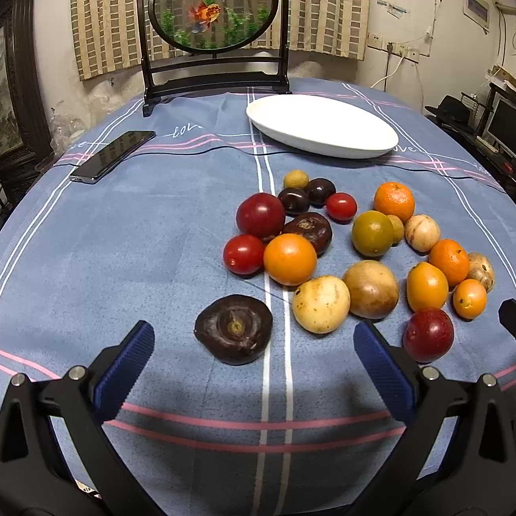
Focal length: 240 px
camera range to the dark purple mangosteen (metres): 0.138
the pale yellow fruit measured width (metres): 0.039
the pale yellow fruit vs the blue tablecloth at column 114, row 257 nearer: pale yellow fruit
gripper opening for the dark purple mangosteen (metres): 0.045
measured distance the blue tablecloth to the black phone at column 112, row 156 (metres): 0.218
